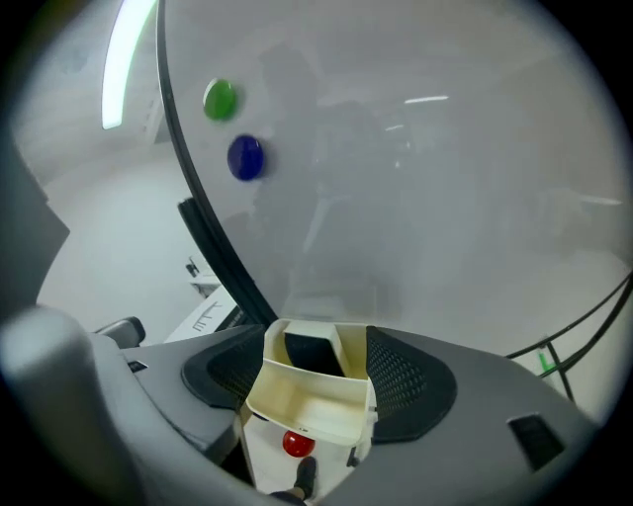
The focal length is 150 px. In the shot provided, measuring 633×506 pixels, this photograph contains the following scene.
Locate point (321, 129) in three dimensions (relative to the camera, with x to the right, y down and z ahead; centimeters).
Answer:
(0.2, -7.4, 7.5)

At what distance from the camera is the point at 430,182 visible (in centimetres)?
7.1

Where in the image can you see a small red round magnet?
[296, 443]

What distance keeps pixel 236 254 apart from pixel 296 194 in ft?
0.34

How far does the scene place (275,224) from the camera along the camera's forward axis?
12.0 centimetres

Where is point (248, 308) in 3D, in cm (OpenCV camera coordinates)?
(-9.2, 7.4, 18.1)

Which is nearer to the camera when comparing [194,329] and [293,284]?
[293,284]

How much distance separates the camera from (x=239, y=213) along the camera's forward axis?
12.7cm

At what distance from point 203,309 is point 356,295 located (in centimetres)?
84.1

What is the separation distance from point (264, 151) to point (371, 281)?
0.13m

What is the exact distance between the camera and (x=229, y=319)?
1.654ft

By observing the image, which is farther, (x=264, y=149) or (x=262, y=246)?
(x=262, y=246)

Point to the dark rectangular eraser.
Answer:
(312, 354)

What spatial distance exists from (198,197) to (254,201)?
7.7 cm

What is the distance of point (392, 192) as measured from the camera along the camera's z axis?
0.08 m

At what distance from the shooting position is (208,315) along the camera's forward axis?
553mm

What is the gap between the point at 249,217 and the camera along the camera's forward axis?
12.5 centimetres

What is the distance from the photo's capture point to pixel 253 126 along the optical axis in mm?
83

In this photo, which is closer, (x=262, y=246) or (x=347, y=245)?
(x=347, y=245)
